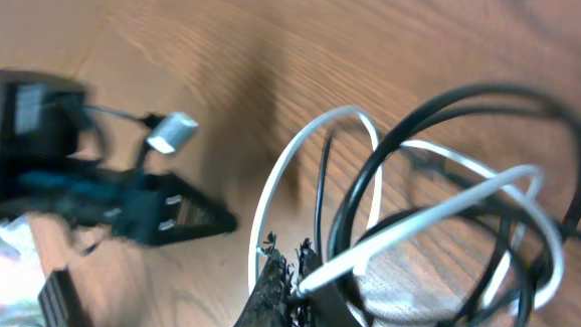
The camera sees the spot at pixel (109, 66) at a depth of 646 mm.
The spot at pixel (222, 263) has a depth from the camera of 381 mm.
When the spot at pixel (244, 281) and the spot at pixel (556, 20) are compared by camera distance, the farther is the spot at pixel (244, 281).
Weighing the spot at pixel (573, 176) against the spot at pixel (258, 317) for camera distance, the nearer is the spot at pixel (258, 317).
Going straight from the spot at pixel (109, 66) to the spot at pixel (556, 20) covers 698 mm.
From where the picture was taken, the spot at pixel (579, 8) is about 253 mm away.
A straight line from the spot at pixel (222, 263) to the spot at pixel (244, 281) would be 39 mm long.
The spot at pixel (579, 8) and the spot at pixel (258, 317) sit about 332 mm from each other.
